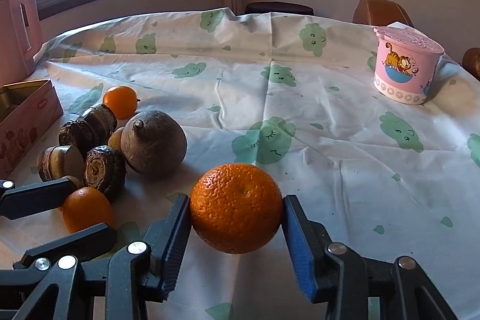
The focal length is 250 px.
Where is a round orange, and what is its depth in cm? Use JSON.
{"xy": [235, 199], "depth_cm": 10.3}
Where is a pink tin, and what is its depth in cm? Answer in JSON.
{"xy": [408, 57], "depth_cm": 23.0}
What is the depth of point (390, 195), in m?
0.155
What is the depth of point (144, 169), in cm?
15.8
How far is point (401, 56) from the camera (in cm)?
23.5
